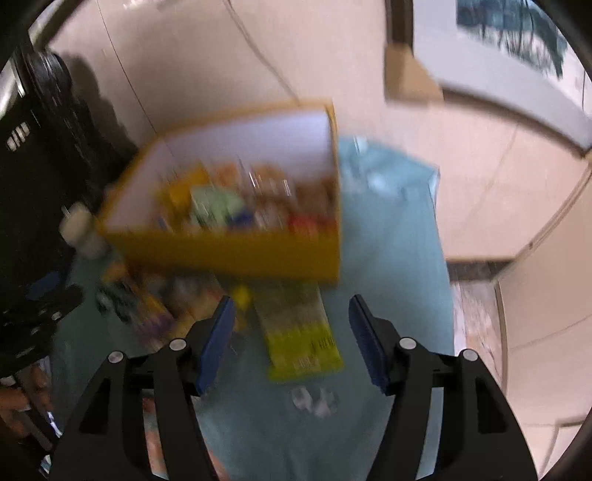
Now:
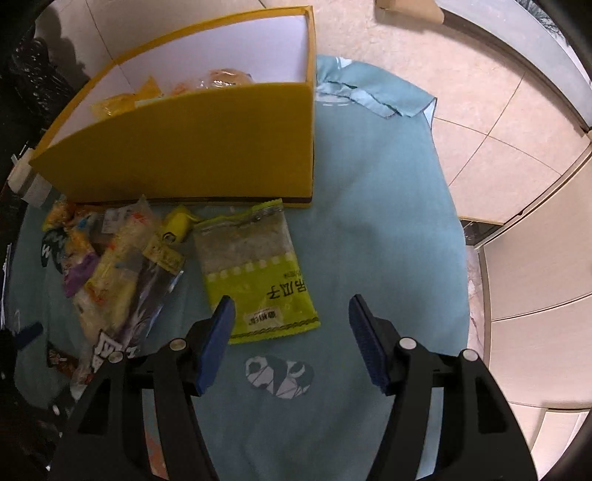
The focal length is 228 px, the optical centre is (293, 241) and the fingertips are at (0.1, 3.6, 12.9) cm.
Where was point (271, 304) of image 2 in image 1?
[311, 353]
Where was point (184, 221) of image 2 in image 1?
[247, 296]
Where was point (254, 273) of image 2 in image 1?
[299, 332]
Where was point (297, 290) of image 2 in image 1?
[329, 343]
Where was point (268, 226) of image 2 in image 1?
[308, 300]
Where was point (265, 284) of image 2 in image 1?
[307, 339]
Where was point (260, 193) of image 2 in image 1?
[298, 274]
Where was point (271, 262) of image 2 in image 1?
[311, 324]
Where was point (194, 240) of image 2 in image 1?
[256, 311]
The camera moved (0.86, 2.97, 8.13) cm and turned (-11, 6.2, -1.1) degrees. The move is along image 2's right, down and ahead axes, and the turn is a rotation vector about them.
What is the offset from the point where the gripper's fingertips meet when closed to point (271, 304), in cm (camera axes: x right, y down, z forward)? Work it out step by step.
Same point in image 1: (311, 353)
Lens distortion: too large to triangulate
Depth by eye ≈ 15.4 cm
Right of the camera = (x − centre x) × depth ÷ focal length = (271 − 293) × 15.4 ÷ 228 = -1.5 cm
Down from the camera = (y − centre y) × depth ÷ focal length = (304 − 241) × 15.4 ÷ 228 = 4.3 cm
Offset = (right, down, depth) − fingertips = (-1.5, 4.3, 15.4) − (0.1, 3.6, 12.9) = (-1.6, 0.7, 2.5) cm
Between the fingers? no
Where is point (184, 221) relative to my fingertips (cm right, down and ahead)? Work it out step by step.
Same point in image 1: (247, 296)
Lens distortion: too large to triangulate
Depth by eye ≈ 17.8 cm
Right of the camera ≈ -9.3 cm
Down from the camera ≈ -1.8 cm
Offset = (right, down, depth) − fingertips = (-9.3, -1.8, 17.8) − (0.1, 3.6, 12.9) = (-9.4, -5.4, 4.9) cm
Between the fingers? no
